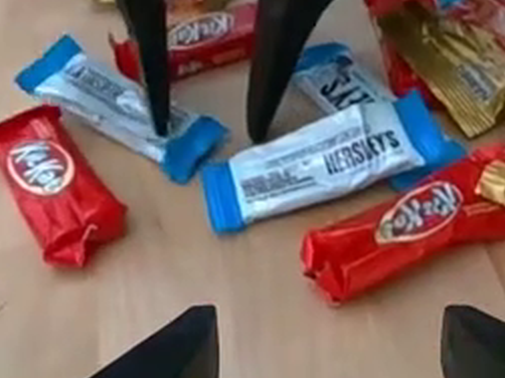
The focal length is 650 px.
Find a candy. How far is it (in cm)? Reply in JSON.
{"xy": [73, 210], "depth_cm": 24.5}
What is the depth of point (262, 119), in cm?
26.5
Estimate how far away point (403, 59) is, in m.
0.287
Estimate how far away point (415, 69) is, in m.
0.282
